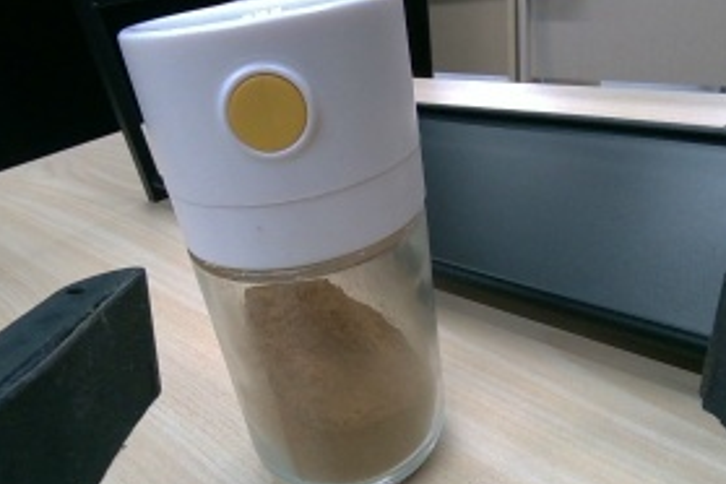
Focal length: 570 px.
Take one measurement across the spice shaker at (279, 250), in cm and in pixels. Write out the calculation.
Real size ≈ 5.2 cm
Edges: (193, 263), (425, 230)
Apparent size = sqrt((425 - 193)^2 + (263 - 230)^2) = 234 px
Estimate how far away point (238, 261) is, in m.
0.12
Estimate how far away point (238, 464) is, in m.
0.18
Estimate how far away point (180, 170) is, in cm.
11.0
